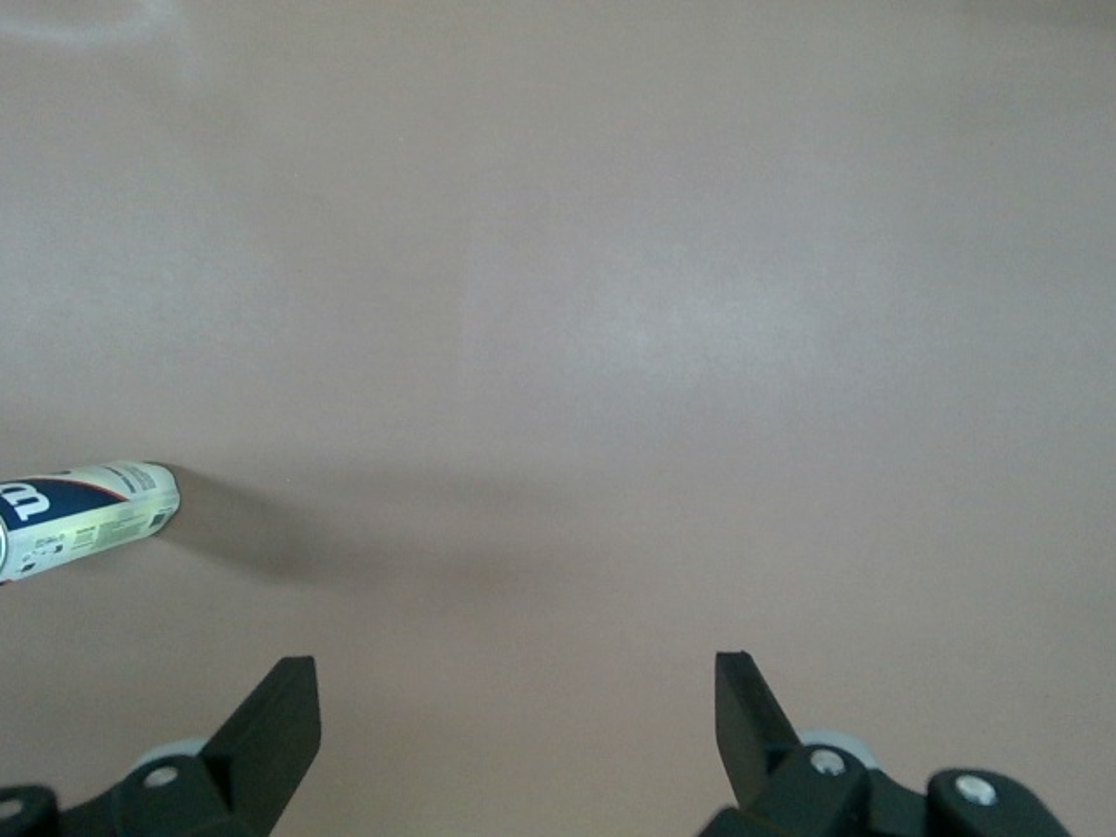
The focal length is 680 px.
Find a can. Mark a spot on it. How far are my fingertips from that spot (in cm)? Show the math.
Where the fingertips would meet: pixel (517, 666), depth: about 16.4 cm
Can: pixel (88, 510), depth: about 53.2 cm
Ahead = object depth - fingertip depth = 53.2 - 16.4 = 36.8 cm
Right of the fingertips: about -36.6 cm
Down from the fingertips: about 1.1 cm
Straight-line distance = sqrt(ahead^2 + right^2 + down^2) = sqrt(36.8^2 + (-36.6)^2 + 1.1^2) = 51.9 cm
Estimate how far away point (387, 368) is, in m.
0.640
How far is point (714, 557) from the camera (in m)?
0.638
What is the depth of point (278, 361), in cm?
64.4
